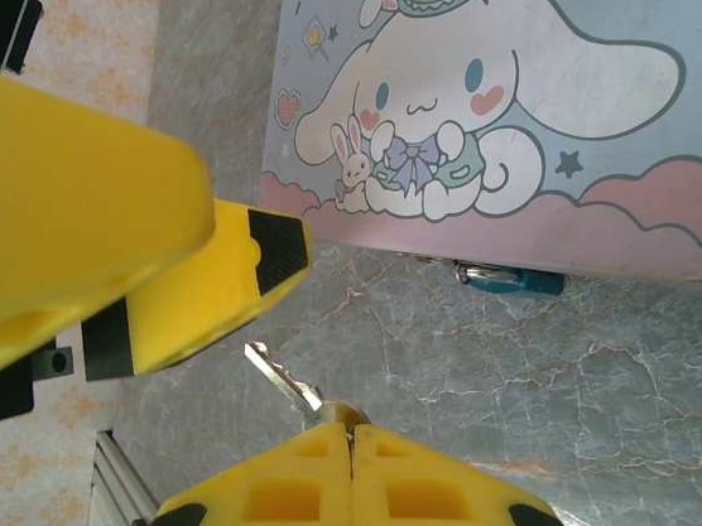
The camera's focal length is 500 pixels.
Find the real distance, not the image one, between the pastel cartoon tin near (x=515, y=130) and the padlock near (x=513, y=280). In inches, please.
From the pastel cartoon tin near (x=515, y=130) to the padlock near (x=513, y=280) it is 2.5 inches.
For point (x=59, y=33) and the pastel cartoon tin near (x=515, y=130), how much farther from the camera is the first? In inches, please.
The depth of point (x=59, y=33) minus the depth of the pastel cartoon tin near (x=515, y=130) comes out to 19.8 inches.
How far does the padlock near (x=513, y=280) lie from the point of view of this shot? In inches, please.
Judging by eye, the padlock near (x=513, y=280) is 6.4 inches from the camera.
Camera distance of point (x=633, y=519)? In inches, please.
Point (x=633, y=519) is at a depth of 6.1 inches.
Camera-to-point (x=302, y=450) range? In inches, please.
The camera is separated from point (x=302, y=450) by 3.2 inches.
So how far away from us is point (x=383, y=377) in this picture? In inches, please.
From the lens, point (x=383, y=377) is about 9.8 inches away.
